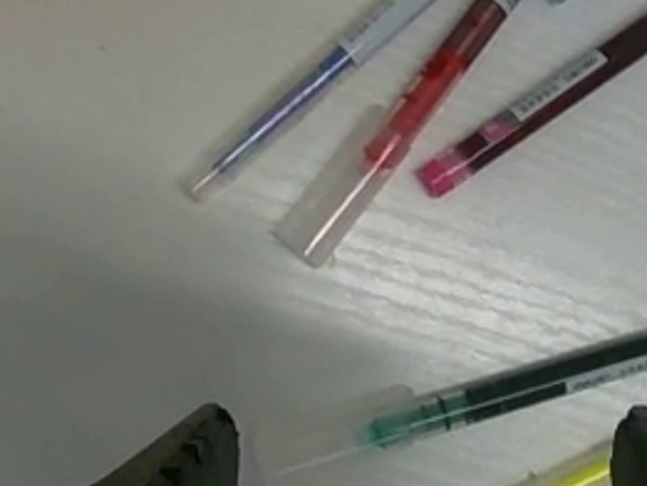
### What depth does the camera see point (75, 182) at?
approx. 248 millimeters

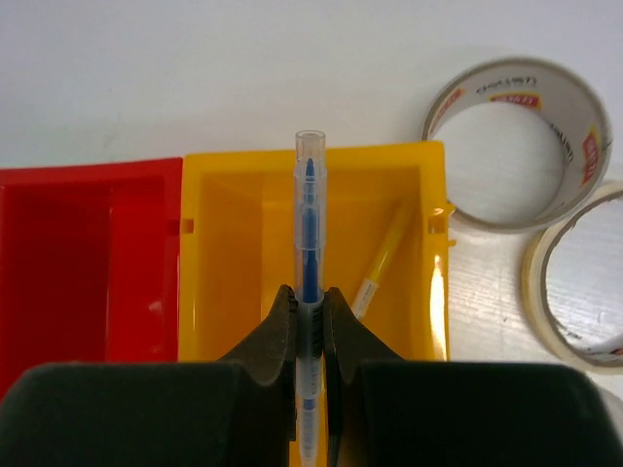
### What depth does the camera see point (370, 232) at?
approx. 232 millimeters

